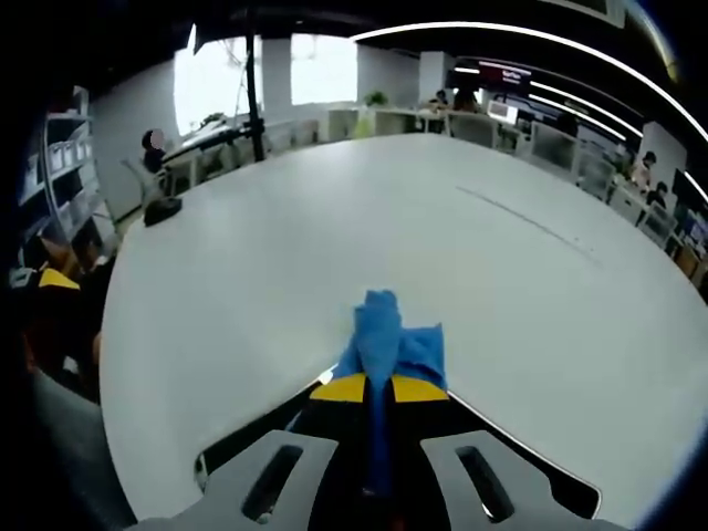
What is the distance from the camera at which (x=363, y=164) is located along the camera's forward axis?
0.47 meters

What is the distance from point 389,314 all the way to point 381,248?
0.12 m

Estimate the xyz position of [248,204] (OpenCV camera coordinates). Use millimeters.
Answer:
(-190, -107, 329)

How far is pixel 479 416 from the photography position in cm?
11.0

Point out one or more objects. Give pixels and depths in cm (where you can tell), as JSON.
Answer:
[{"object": "mirror", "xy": [235, 449]}, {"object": "cloth", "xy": [389, 337], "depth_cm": 11.9}, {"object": "mouse", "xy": [166, 208]}, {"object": "black stand pole", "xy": [251, 92], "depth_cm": 57.1}]

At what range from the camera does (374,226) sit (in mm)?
270

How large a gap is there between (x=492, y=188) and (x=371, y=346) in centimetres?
42.9

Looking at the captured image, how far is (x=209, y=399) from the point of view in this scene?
11.4 cm

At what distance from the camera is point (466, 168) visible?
1.608 ft

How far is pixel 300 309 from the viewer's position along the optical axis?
17.8cm

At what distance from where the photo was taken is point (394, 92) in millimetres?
4824

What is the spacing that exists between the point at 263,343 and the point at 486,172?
0.58m

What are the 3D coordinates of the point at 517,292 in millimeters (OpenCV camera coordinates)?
(143, 21, 191)

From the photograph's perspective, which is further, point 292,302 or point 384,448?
point 292,302

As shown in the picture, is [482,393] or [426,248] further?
[426,248]

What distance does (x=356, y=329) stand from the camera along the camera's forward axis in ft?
0.43

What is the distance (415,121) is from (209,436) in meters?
4.78

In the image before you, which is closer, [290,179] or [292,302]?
[292,302]
